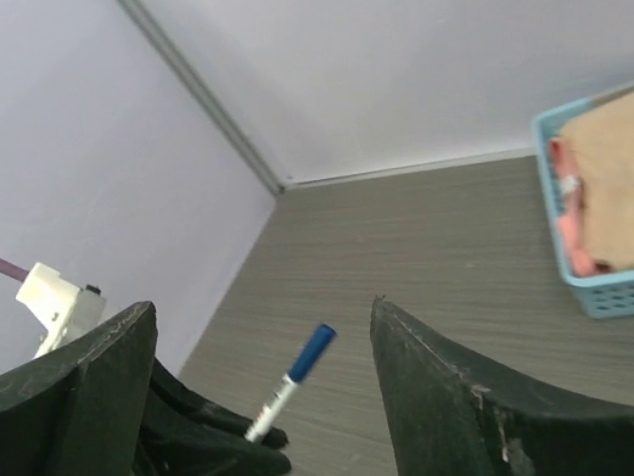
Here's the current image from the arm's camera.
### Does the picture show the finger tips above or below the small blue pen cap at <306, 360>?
above

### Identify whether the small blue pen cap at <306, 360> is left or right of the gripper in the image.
right

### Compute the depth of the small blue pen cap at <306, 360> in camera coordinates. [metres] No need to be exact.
0.28 m

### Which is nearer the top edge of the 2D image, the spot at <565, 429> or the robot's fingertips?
the robot's fingertips

